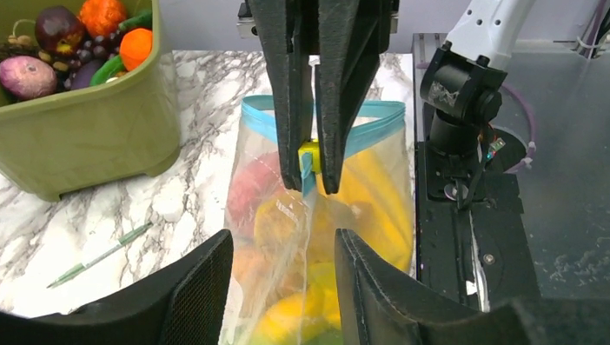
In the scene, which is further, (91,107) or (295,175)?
(91,107)

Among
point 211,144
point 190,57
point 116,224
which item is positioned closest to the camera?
point 116,224

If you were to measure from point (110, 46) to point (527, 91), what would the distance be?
69.3 centimetres

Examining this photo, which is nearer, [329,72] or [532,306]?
[532,306]

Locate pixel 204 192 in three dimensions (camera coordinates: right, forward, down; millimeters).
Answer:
(-140, 523, 28)

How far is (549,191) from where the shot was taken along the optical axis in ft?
1.57

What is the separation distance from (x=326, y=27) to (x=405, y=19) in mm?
682

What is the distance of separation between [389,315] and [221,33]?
833mm

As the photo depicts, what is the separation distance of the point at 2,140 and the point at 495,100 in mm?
570

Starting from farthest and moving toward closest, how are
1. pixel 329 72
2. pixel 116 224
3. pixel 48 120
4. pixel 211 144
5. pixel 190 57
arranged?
1. pixel 190 57
2. pixel 211 144
3. pixel 116 224
4. pixel 48 120
5. pixel 329 72

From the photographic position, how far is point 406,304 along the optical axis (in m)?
0.07

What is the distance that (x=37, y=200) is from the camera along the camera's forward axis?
1.760 ft

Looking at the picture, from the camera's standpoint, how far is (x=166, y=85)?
510mm

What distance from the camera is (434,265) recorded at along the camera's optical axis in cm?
42.2

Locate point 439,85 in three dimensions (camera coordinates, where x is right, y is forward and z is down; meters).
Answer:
(0.157, 0.447, -0.102)

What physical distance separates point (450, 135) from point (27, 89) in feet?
2.06

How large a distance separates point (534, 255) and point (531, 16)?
476 mm

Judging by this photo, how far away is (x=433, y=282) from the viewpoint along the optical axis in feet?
1.34

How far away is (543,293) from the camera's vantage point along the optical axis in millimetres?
388

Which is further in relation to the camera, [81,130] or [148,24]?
[148,24]

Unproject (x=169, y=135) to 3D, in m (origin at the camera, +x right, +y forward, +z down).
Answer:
(-0.192, 0.534, -0.053)

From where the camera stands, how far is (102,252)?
18.35 inches

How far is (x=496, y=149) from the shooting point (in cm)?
51.0
